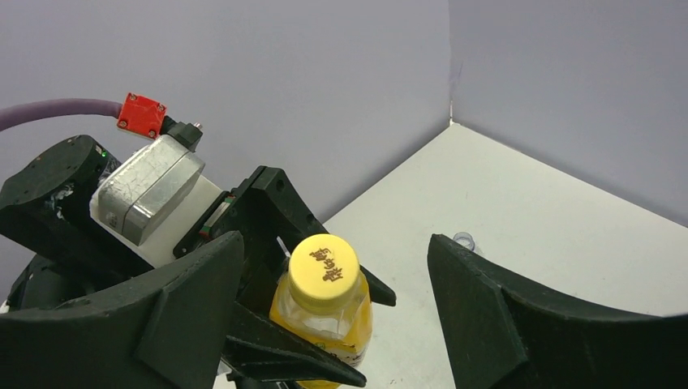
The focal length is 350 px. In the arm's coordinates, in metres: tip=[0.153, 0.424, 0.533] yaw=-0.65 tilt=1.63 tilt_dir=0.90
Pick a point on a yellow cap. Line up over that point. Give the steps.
Yellow cap: at (323, 262)
Spot straight below the gripper: (337, 243)
Gap right in the picture: about -0.006 m
Gap up in the picture: about -0.008 m
Picture right, in the arm's axes = (cos(yaw), sin(yaw)) = (cos(-0.65), sin(-0.65)) = (0.796, -0.605)
Picture up, in the arm's axes = (-sin(yaw), cos(yaw)) = (0.605, 0.796)
Move = gap right * picture right + gap up * picture up = -0.006 * (0.796, -0.605) + (-0.008) * (0.605, 0.796) = (-0.010, -0.003) m
Goal = tip + move = (0.153, 0.424) + (-0.010, -0.003) = (0.143, 0.421) m
Distance to move = sqrt((-0.010)^2 + (-0.003)^2) = 0.010 m
Lined up already (within 0.02 m)? 0.010 < 0.02, so yes
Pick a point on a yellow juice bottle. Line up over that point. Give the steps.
Yellow juice bottle: at (321, 308)
Spot straight below the gripper: (337, 243)
Gap right in the picture: about -0.010 m
Gap up in the picture: about -0.023 m
Picture right, in the arm's axes = (cos(yaw), sin(yaw)) = (cos(-0.65), sin(-0.65)) = (0.796, -0.605)
Picture up, in the arm's axes = (-sin(yaw), cos(yaw)) = (0.605, 0.796)
Move = gap right * picture right + gap up * picture up = -0.010 * (0.796, -0.605) + (-0.023) * (0.605, 0.796) = (-0.022, -0.012) m
Goal = tip + move = (0.153, 0.424) + (-0.022, -0.012) = (0.131, 0.412) m
Distance to move = sqrt((-0.022)^2 + (-0.012)^2) = 0.025 m
Lined up already (within 0.02 m)? 0.025 >= 0.02, so no
